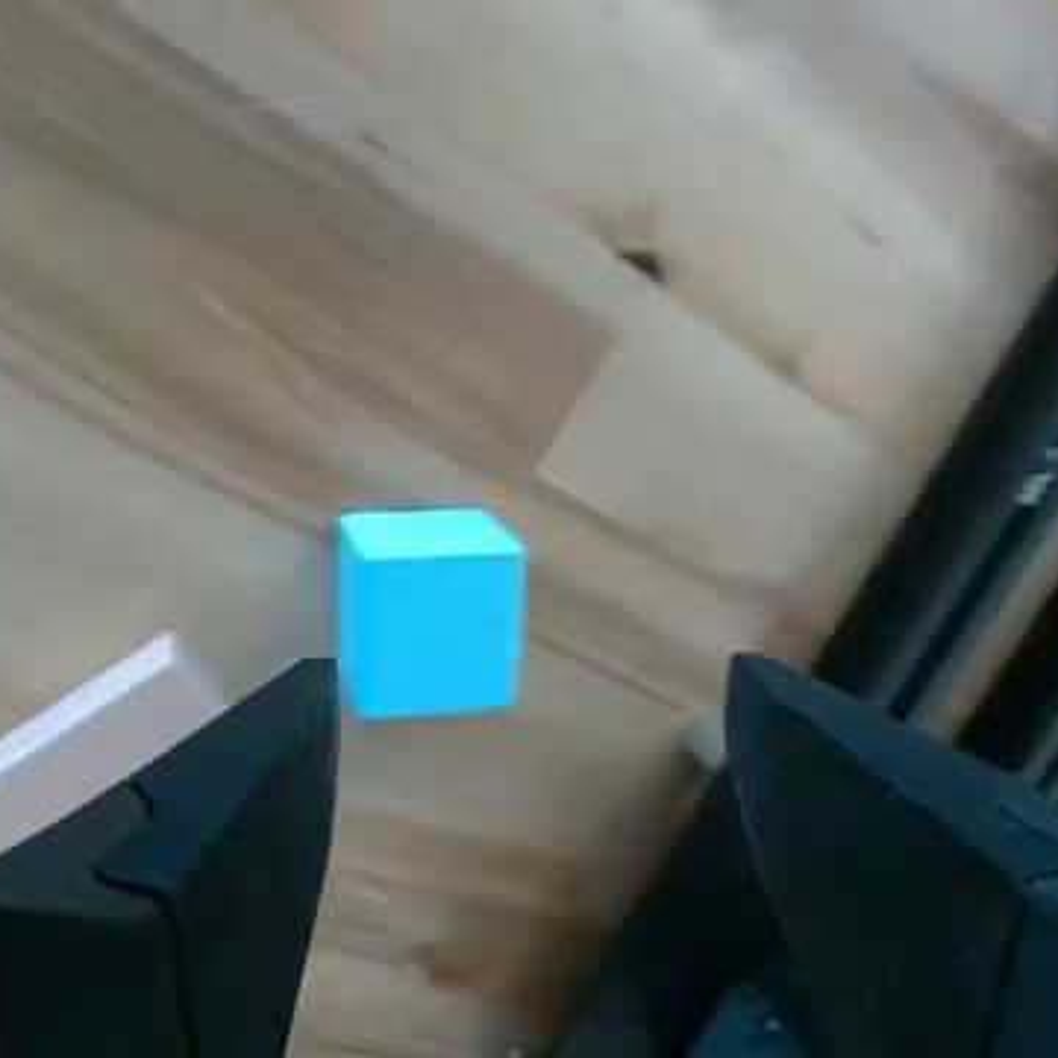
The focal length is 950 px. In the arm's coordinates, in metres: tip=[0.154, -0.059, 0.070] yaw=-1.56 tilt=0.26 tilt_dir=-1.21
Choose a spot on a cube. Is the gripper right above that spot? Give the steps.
Cube: at (430, 562)
Spot straight below the gripper: (437, 552)
Offset right in the picture ≈ -0.001 m
Offset up in the picture ≈ -0.001 m
Picture right, in the arm's axes = (cos(yaw), sin(yaw)) = (cos(-1.56), sin(-1.56)) = (0.011, -1.000)
Picture up, in the arm's axes = (-sin(yaw), cos(yaw)) = (1.000, 0.011)
Move = offset right · picture right + offset up · picture up = -0.001 · (0.011, -1.000) + (-0.001) · (1.000, 0.011) = (-0.001, 0.001) m
Goal = tip + move = (0.154, -0.059) + (-0.001, 0.001) = (0.153, -0.058) m
Length of the move = √((-0.001)² + 0.001²) = 0.001 m
Lined up (within 0.02 m)? 0.001 < 0.02, so yes
